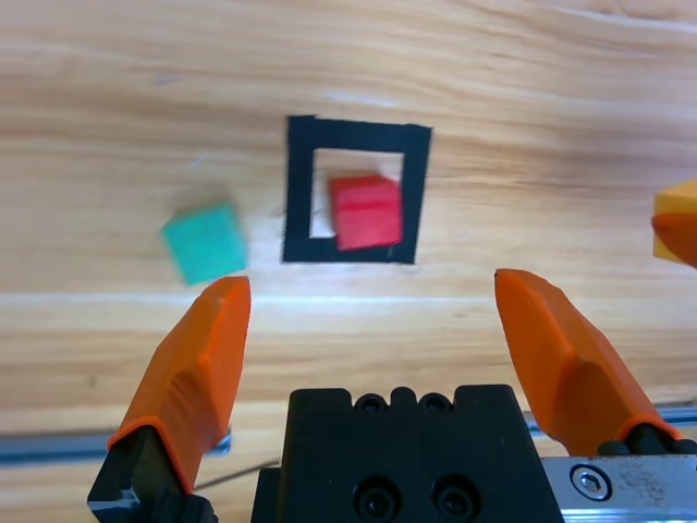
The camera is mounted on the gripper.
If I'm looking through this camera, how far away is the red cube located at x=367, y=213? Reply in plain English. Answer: Around 10.7 inches.
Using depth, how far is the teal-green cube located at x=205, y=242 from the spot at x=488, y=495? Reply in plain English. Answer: Roughly 9.0 inches in a straight line.
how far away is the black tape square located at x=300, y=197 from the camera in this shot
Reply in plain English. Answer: The depth is 11.9 inches.
